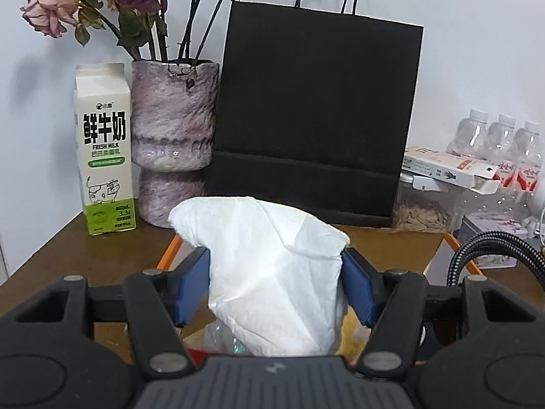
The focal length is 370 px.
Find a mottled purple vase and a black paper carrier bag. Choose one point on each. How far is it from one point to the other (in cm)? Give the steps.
Mottled purple vase: at (173, 99), depth: about 45.8 cm
Black paper carrier bag: at (317, 90), depth: about 46.3 cm
Gap in the image plane: about 18.7 cm
Depth gap = 46.3 - 45.8 = 0.5 cm
Straight-line distance = sqrt(gap in the image plane^2 + depth gap^2) = sqrt(18.7^2 + 0.5^2) = 18.7 cm
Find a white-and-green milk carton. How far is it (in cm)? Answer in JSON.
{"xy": [102, 97], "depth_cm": 43.1}
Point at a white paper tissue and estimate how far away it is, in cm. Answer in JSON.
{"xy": [276, 291], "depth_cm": 13.3}
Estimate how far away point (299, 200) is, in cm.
50.5
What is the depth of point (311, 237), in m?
0.154
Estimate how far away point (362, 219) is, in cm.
50.4
